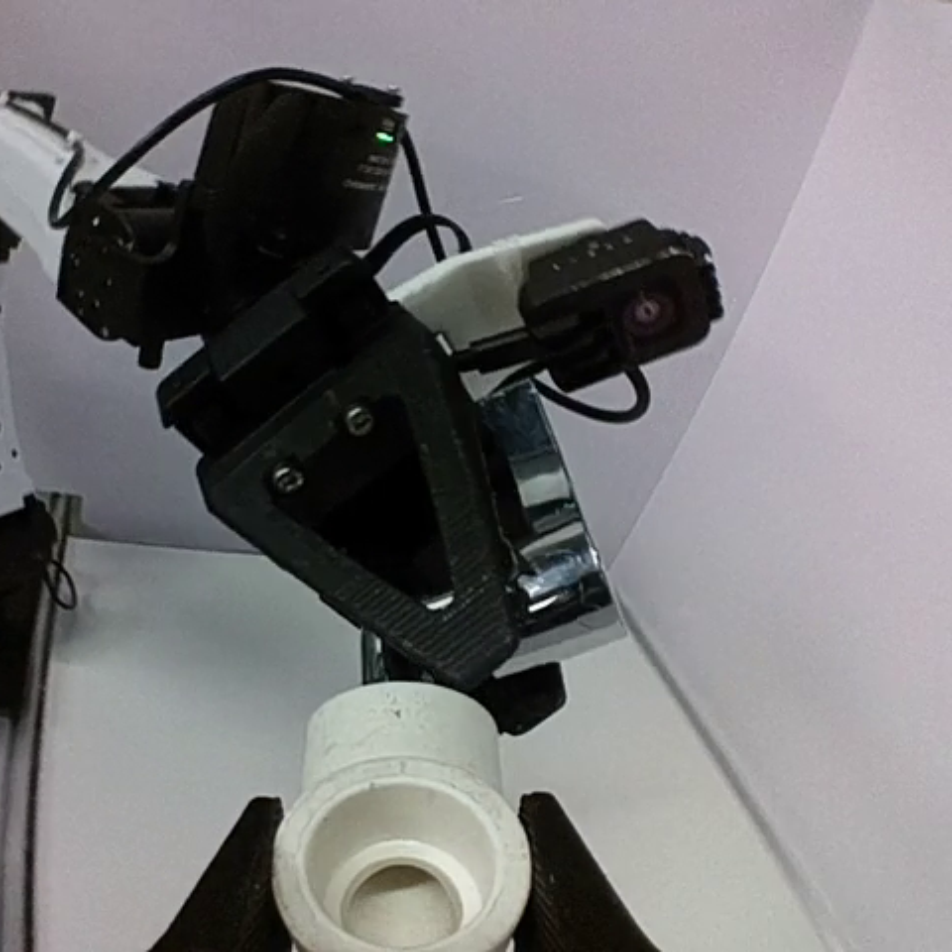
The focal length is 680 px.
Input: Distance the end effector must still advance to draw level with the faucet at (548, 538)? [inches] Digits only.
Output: 2.1
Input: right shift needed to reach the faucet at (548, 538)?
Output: yes
